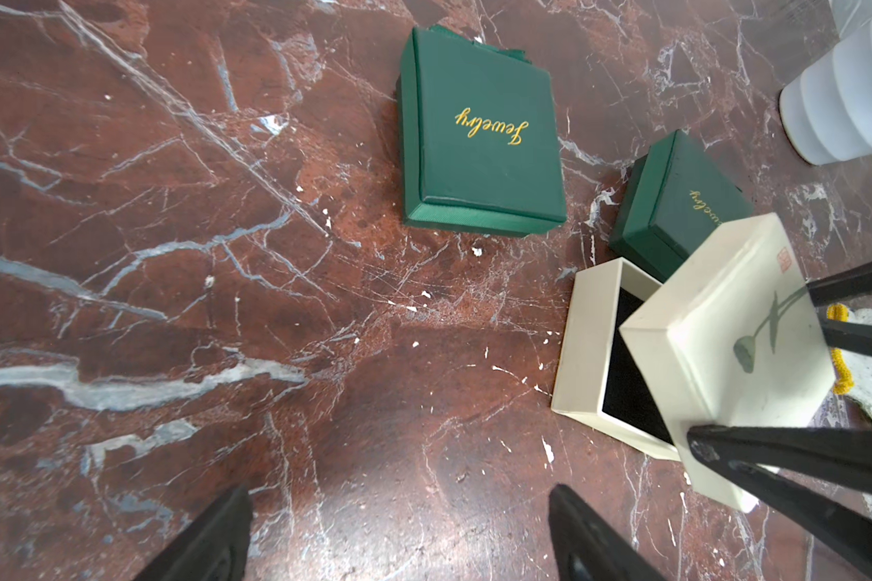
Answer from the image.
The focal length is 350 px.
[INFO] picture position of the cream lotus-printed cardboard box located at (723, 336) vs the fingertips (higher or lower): Higher.
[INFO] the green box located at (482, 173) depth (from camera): 167 mm.
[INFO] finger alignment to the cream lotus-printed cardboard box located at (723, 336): Right by 130 mm / up by 15 mm.
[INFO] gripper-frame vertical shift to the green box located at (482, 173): Up by 67 mm.
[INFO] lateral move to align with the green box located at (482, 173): Right by 39 mm.
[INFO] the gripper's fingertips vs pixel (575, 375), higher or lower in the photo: Lower.
